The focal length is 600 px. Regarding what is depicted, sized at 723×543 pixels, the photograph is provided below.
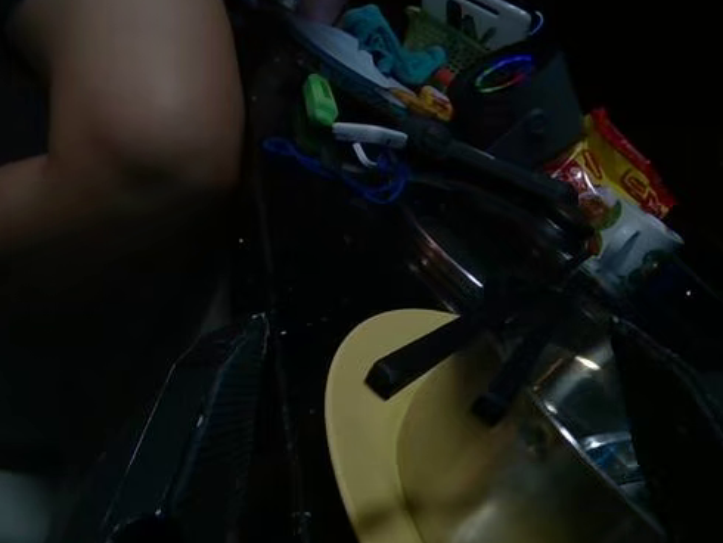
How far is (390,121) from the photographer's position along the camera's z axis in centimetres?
58.7

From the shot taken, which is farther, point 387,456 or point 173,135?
point 173,135

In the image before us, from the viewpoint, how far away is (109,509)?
68 mm

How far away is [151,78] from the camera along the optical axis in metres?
0.381

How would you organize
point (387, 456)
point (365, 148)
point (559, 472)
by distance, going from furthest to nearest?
point (365, 148)
point (387, 456)
point (559, 472)

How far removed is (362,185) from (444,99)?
0.457m

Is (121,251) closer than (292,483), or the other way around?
(292,483)

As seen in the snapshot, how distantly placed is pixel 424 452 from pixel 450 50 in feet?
2.687

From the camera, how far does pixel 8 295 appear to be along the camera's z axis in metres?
0.444

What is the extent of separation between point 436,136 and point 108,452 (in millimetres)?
496

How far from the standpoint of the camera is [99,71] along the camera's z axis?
38.6 cm

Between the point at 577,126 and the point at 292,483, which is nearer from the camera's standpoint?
the point at 292,483

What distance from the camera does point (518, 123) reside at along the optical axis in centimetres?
61.5

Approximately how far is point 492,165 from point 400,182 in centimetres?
13.8

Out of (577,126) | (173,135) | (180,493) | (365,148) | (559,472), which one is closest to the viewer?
(180,493)

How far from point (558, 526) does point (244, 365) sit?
0.107 meters

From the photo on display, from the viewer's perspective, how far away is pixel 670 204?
0.639 meters

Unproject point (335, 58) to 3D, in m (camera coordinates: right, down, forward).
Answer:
(-0.032, -0.270, 0.737)

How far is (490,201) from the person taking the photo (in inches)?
20.95

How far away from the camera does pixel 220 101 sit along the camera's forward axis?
15.85 inches

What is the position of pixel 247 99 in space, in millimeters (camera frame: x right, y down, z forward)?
(-94, -143, 489)

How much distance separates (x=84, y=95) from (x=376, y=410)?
298mm

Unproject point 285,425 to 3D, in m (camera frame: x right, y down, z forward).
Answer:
(-0.026, 0.052, 0.206)
